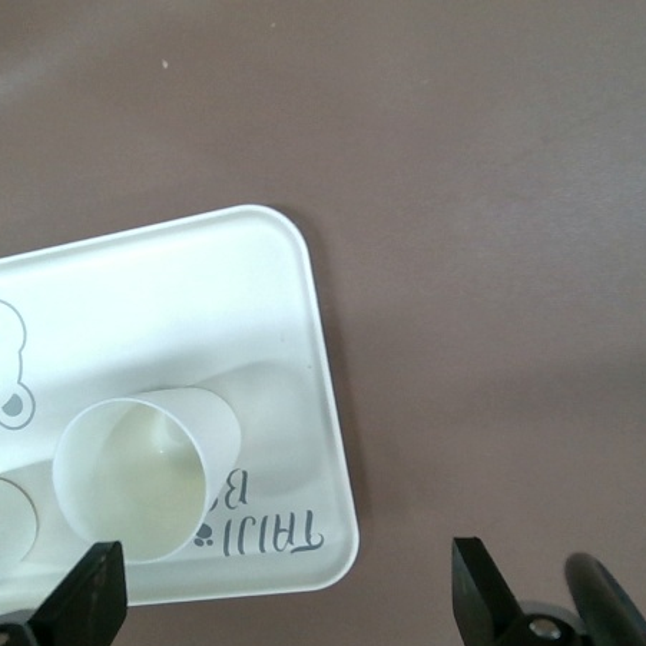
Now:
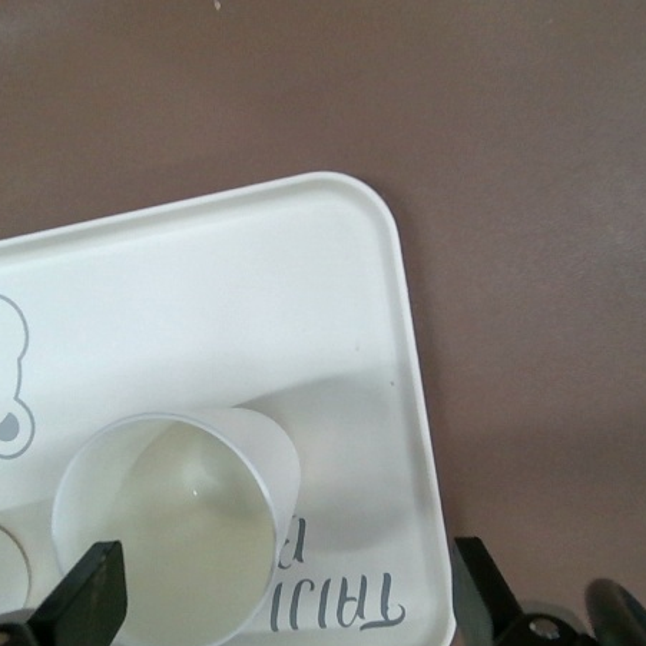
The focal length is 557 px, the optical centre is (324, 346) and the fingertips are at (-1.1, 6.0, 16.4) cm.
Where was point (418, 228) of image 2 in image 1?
[327, 246]
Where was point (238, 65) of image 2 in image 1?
[183, 114]
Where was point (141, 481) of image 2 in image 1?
[118, 445]
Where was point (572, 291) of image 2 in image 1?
[444, 294]
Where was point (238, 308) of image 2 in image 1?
[189, 310]
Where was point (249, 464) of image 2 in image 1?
[192, 438]
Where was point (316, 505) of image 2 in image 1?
[254, 460]
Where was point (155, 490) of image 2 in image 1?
[129, 451]
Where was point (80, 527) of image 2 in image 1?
[73, 482]
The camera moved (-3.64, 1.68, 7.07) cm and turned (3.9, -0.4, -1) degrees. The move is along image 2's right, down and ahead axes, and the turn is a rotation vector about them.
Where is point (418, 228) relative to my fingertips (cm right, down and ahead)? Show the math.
Same point in image 1: (327, 246)
Lens distortion: small
With the camera's turn undone = (327, 246) rotated by (-3.9, 0.4, 1) degrees = (332, 285)
Parallax in x = 332 - 418 = -86 px
Pixels from centre = 332 - 324 = 8 px
Depth = (focal length · move right - pixels from centre · move ahead) / parallax = (557 · (-3.64) - 8 · 7.07) / (-86) = (-2027.48 - 56.56) / (-86) = -2084.04 / (-86) = 24.2 cm
Right of the camera = (x - centre x) · depth / focal length = (418 - 324) · 24.2 / 557 = 4.1 cm
Down from the camera = (y - centre y) · depth / focal length = (228 - 346) · 24.2 / 557 = -5.1 cm
Offset = (right, down, depth) - fingertips = (4.1, -5.1, 24.2) - (-1.1, 6.0, 16.4) = (5.2, -11.1, 7.8) cm
Between the fingers? no
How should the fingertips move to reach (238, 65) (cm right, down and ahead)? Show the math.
Same point in image 1: (183, 114)
Lens distortion: small
With the camera's turn undone = (183, 114) rotated by (-3.9, 0.4, 1) degrees = (194, 155)
Parallax in y = 155 - 65 = 90 px
Pixels from centre = 155 - 346 = -191 px
Depth = (focal length · move down - pixels from centre · move ahead) / parallax = (557 · 1.68 - (-191) · 7.07) / 90 = (935.76 - (-1350.37)) / 90 = 2286.13 / 90 = 25.4 cm
Right of the camera ≈ -4.0 cm
Down from the camera ≈ -13.0 cm
Offset = (right, down, depth) - fingertips = (-4.0, -13.0, 25.4) - (-1.1, 6.0, 16.4) = (-2.9, -19.0, 9.0) cm
Between the fingers? no
